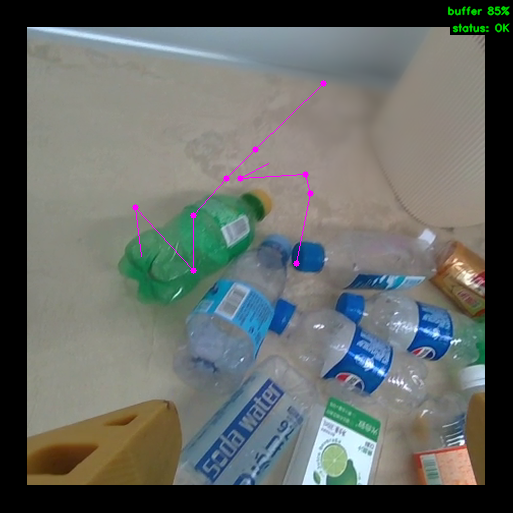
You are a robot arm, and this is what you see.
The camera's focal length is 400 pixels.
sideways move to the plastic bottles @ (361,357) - 1.4 inches right
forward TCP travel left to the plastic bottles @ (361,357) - 8.0 inches
